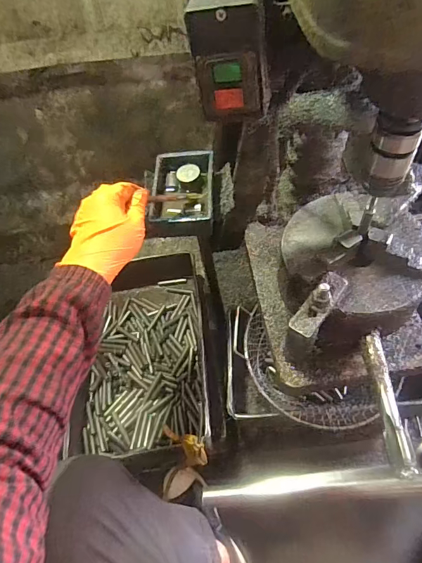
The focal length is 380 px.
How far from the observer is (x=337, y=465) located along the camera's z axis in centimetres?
86.2

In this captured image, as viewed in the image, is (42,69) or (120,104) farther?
(120,104)

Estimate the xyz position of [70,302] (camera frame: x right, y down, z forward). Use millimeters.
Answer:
(-142, 21, 397)

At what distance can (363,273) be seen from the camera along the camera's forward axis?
475 millimetres

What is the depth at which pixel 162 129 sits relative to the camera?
4.447ft

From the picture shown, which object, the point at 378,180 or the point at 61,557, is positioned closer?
the point at 378,180

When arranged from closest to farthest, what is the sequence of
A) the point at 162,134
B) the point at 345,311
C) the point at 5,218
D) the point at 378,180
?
the point at 378,180, the point at 345,311, the point at 162,134, the point at 5,218

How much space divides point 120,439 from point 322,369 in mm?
484

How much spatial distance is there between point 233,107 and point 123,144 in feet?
3.976

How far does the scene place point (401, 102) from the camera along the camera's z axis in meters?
0.306

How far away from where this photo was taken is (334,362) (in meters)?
0.488

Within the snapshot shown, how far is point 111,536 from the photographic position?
0.484 m

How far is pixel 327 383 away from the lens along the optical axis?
0.479m

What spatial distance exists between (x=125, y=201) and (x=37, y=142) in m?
1.044

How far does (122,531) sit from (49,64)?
3.819ft

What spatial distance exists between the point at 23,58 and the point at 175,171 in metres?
0.736

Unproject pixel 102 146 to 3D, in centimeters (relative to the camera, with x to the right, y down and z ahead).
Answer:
(-39.4, -49.1, 142.3)

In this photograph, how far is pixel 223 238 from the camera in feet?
4.068

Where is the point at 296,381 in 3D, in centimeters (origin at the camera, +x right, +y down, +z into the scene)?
(10.9, 12.7, 48.3)

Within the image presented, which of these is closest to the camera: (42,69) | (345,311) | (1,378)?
(1,378)

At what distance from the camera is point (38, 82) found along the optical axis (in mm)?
1159

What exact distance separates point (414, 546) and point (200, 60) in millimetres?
1361

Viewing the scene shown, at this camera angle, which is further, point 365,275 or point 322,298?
point 365,275
